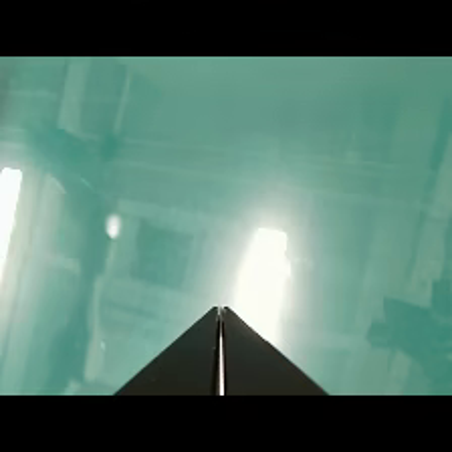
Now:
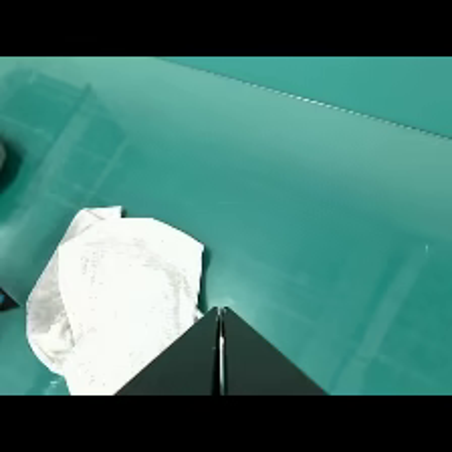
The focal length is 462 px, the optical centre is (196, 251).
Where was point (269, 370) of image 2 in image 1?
on the gripper
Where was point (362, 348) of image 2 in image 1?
[392, 202]
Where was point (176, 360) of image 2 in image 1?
on the gripper
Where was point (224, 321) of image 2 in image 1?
on the gripper
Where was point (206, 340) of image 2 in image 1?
on the gripper
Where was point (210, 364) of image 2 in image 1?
on the gripper
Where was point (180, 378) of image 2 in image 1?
on the gripper
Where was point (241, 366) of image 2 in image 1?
on the gripper
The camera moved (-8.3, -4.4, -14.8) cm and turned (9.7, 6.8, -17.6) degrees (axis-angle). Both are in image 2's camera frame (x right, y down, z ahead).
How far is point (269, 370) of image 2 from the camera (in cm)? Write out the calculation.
In image 1: it moves with the camera, so can't triangulate
Depth: about 11.4 cm
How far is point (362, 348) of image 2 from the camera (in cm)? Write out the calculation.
In image 1: (392, 202)
Lens distortion: small
With the camera's turn undone = (392, 202) rotated by (-9.7, -6.8, 17.6) degrees = (326, 331)
Disparity in x = 326 - 362 = -36 px
Pixels from centre = 326 - 196 = 130 px
Depth = (focal length * move right - pixels from centre * move ahead) / disparity = (462 * (-8.3) - 130 * (-14.8)) / (-36) = (-3834.6 - (-1924)) / (-36) = -1910.6 / (-36) = 53.1 cm
